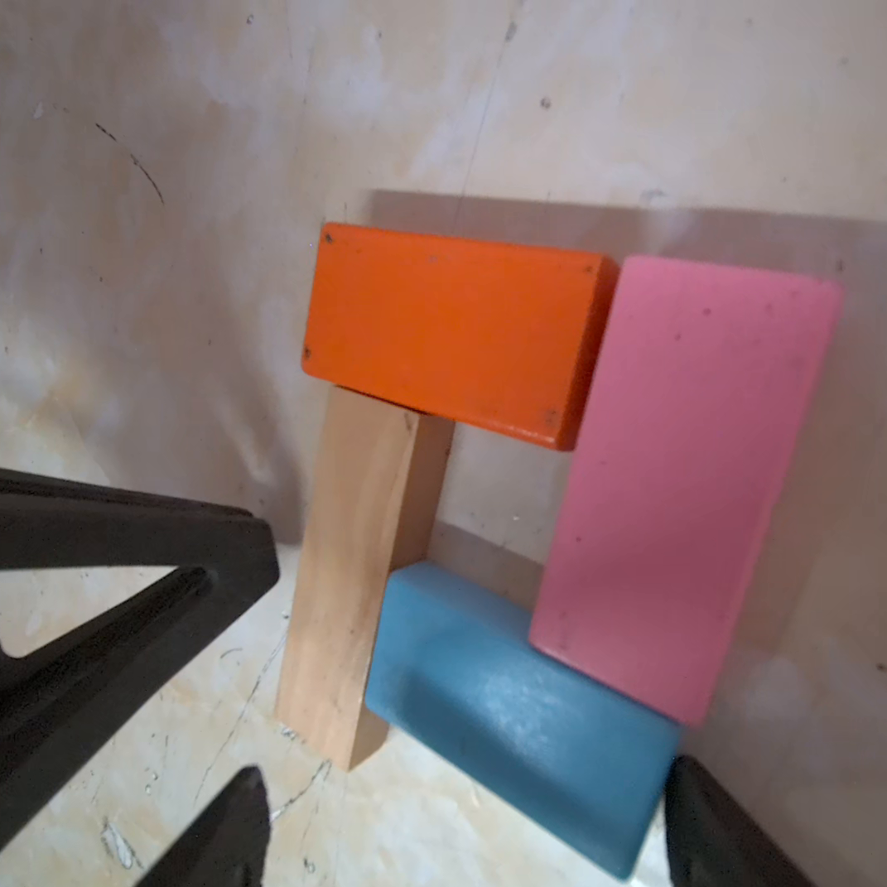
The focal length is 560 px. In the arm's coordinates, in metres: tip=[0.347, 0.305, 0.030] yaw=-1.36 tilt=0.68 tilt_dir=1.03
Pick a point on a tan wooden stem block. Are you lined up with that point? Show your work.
Tan wooden stem block: pixel (354, 585)
Spot straight below the gripper: (481, 784)
Error right in the picture ≈ -0.030 m
Error up in the picture ≈ 0.031 m
Picture right, in the arm's axes = (cos(yaw), sin(yaw)) = (cos(-1.36), sin(-1.36)) = (0.209, -0.978)
Picture up, in the arm's axes = (-sin(yaw), cos(yaw)) = (0.978, 0.209)
Move = error right * picture right + error up * picture up = -0.030 * (0.209, -0.978) + 0.031 * (0.978, 0.209) = (0.024, 0.036) m
Target = tip + move = (0.347, 0.305) + (0.024, 0.036) = (0.371, 0.341) m
Length of the move = sqrt(0.024^2 + 0.036^2) = 0.043 m
Lined up (within 0.02 m)? 0.043 >= 0.02, so no
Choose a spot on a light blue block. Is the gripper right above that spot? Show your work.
Light blue block: pixel (507, 732)
Spot straight below the gripper: (481, 784)
Error right in the picture ≈ 0.005 m
Error up in the picture ≈ 0.010 m
Picture right, in the arm's axes = (cos(yaw), sin(yaw)) = (cos(-1.36), sin(-1.36)) = (0.209, -0.978)
Picture up, in the arm's axes = (-sin(yaw), cos(yaw)) = (0.978, 0.209)
Move = error right * picture right + error up * picture up = 0.005 * (0.209, -0.978) + 0.010 * (0.978, 0.209) = (0.011, -0.003) m
Target = tip + move = (0.347, 0.305) + (0.011, -0.003) = (0.358, 0.302) m
Length of the move = sqrt(0.011^2 + (-0.003)^2) = 0.011 m
Lined up (within 0.02 m)? 0.011 < 0.02, so yes
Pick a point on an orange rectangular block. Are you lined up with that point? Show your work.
Orange rectangular block: pixel (451, 332)
Spot straight below the gripper: (481, 784)
Error right in the picture ≈ -0.003 m
Error up in the picture ≈ 0.075 m
Picture right, in the arm's axes = (cos(yaw), sin(yaw)) = (cos(-1.36), sin(-1.36)) = (0.209, -0.978)
Picture up, in the arm's axes = (-sin(yaw), cos(yaw)) = (0.978, 0.209)
Move = error right * picture right + error up * picture up = -0.003 * (0.209, -0.978) + 0.075 * (0.978, 0.209) = (0.073, 0.019) m
Target = tip + move = (0.347, 0.305) + (0.073, 0.019) = (0.420, 0.324) m
Length of the move = sqrt(0.073^2 + 0.019^2) = 0.075 m
Lined up (within 0.02 m)? 0.075 >= 0.02, so no
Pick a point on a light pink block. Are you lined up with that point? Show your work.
Light pink block: pixel (688, 483)
Spot straight below the gripper: (481, 784)
Error right in the picture ≈ 0.036 m
Error up in the picture ≈ 0.052 m
Picture right, in the arm's axes = (cos(yaw), sin(yaw)) = (cos(-1.36), sin(-1.36)) = (0.209, -0.978)
Picture up, in the arm's axes = (-sin(yaw), cos(yaw)) = (0.978, 0.209)
Move = error right * picture right + error up * picture up = 0.036 * (0.209, -0.978) + 0.052 * (0.978, 0.209) = (0.058, -0.024) m
Target = tip + move = (0.347, 0.305) + (0.058, -0.024) = (0.405, 0.281) m
Length of the move = sqrt(0.058^2 + (-0.024)^2) = 0.063 m
Lined up (within 0.02 m)? 0.063 >= 0.02, so no
